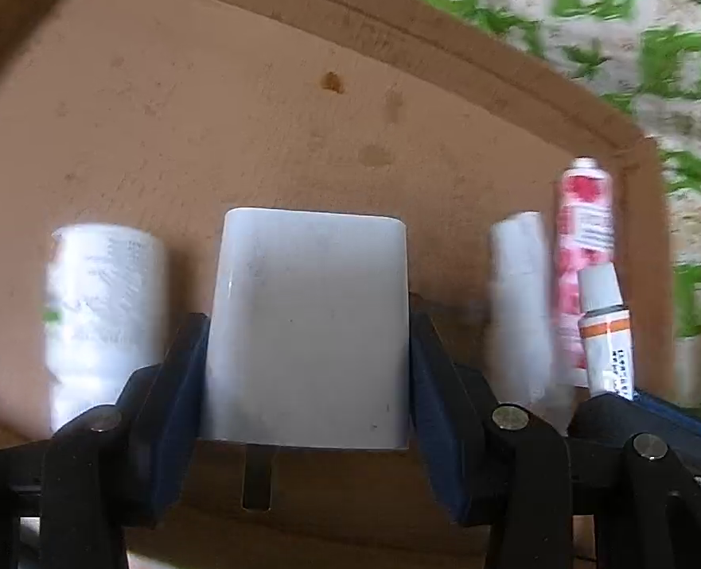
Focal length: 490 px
> From this vantage point, how far off is the spot at (379, 280)? Reply in plain English.
Depth: 11.1 cm.
> Point to the white charger, then give the depth in centimetres.
(310, 321), 10.6 cm
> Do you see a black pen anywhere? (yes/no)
no
